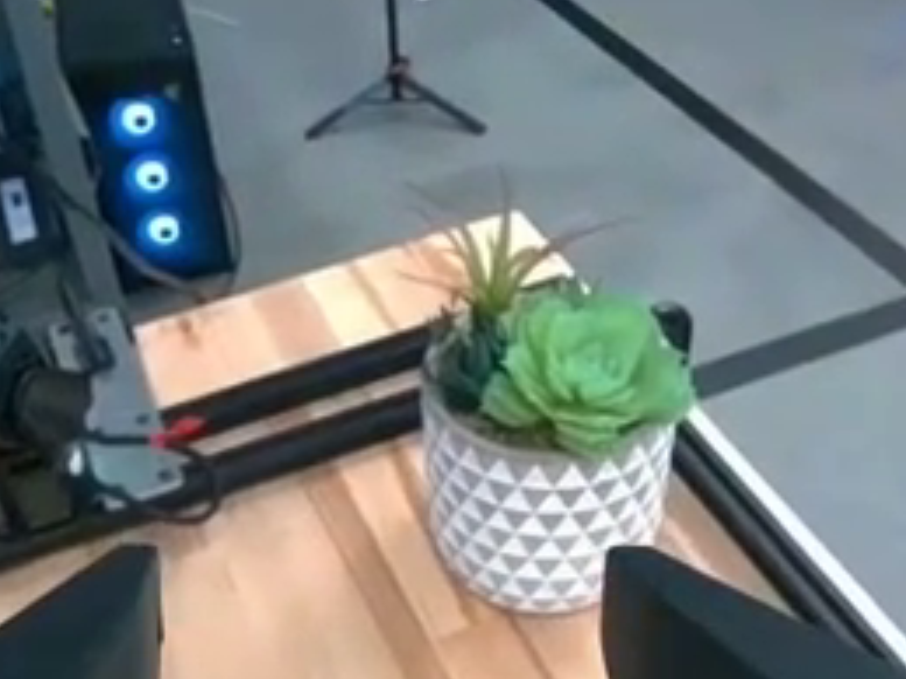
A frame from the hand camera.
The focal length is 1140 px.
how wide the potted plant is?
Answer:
0.123 m
